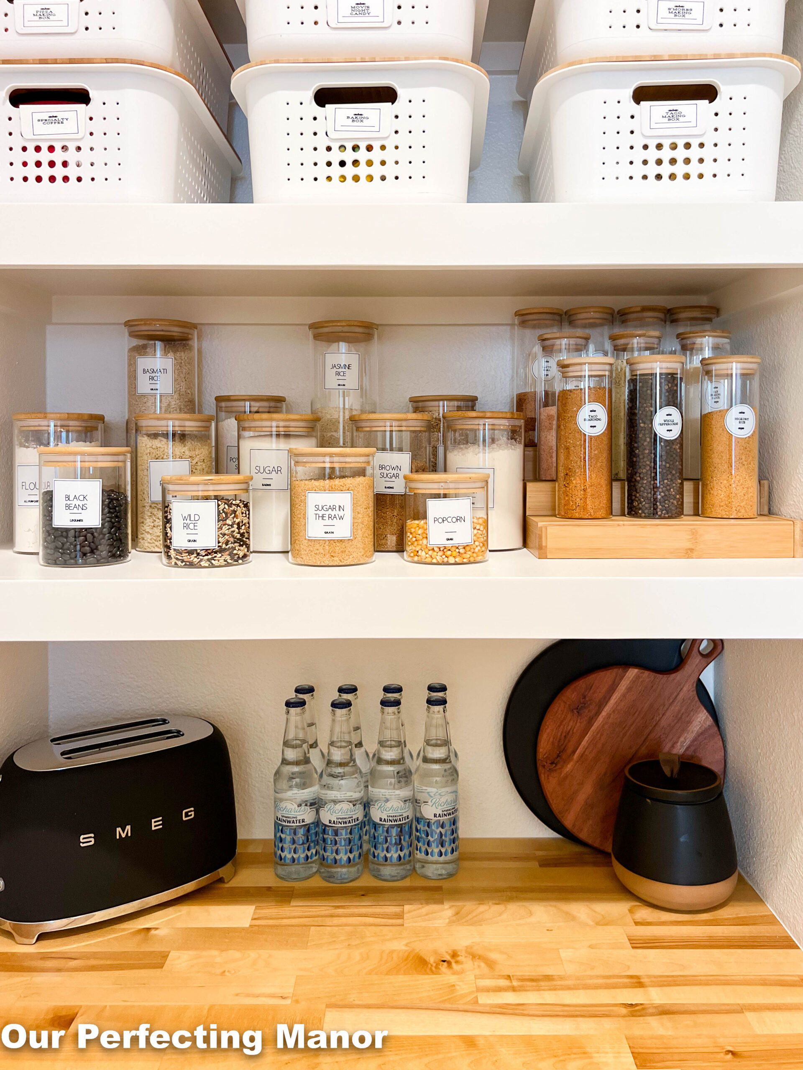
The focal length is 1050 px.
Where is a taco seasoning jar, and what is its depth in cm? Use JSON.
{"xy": [728, 436], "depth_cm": 122.6}
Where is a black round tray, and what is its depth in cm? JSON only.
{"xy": [549, 688], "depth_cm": 145.8}
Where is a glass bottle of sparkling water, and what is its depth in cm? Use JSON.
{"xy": [436, 799], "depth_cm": 137.1}
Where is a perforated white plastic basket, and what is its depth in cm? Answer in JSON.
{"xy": [364, 131], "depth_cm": 114.1}
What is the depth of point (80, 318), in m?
1.428
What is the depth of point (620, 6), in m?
1.132
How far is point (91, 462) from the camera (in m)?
1.177
